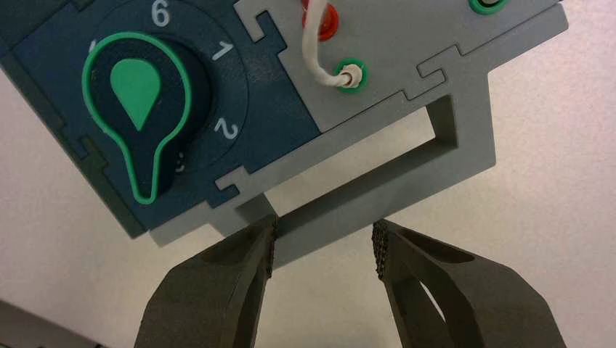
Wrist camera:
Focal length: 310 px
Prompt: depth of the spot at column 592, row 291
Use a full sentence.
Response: The distance between the lens and the spot at column 592, row 291 is 22.8 centimetres.

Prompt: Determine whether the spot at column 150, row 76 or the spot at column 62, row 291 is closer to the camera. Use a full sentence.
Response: Of the spot at column 150, row 76 and the spot at column 62, row 291, the one in front from the camera's view is the spot at column 150, row 76.

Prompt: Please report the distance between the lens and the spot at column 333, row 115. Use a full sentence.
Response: The image puts the spot at column 333, row 115 at a depth of 10.8 centimetres.

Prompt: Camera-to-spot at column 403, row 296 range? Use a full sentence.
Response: The range from the camera to the spot at column 403, row 296 is 11.2 centimetres.

